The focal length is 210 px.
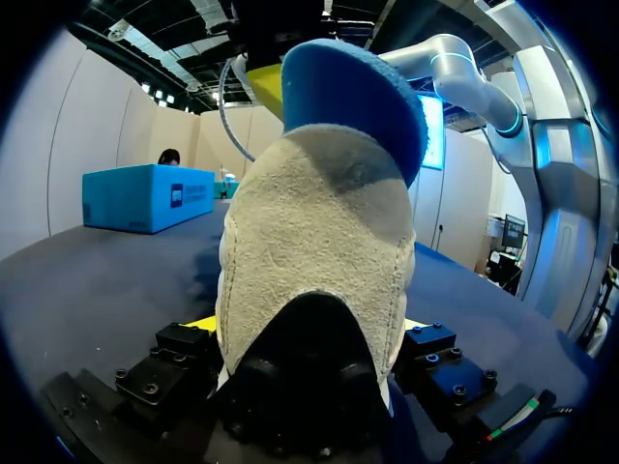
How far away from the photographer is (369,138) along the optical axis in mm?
66

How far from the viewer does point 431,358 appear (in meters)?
0.062

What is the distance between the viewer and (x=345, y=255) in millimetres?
66

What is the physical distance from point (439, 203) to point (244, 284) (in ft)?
8.341

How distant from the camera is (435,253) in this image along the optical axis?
1.364 feet

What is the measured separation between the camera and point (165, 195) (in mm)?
358

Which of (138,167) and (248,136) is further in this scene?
(248,136)

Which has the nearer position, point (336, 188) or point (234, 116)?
point (336, 188)

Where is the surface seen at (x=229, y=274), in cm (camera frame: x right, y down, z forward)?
(-2.8, 1.3, 6.9)

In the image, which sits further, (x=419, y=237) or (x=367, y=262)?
(x=419, y=237)

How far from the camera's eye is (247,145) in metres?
2.266

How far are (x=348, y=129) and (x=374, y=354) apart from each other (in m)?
0.082

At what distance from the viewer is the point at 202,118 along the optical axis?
2252mm

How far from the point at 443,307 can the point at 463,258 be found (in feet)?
8.772

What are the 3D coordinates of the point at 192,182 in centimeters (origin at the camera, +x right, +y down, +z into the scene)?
(-31.3, -14.9, 48.3)

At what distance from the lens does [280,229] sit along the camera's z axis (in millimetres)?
68
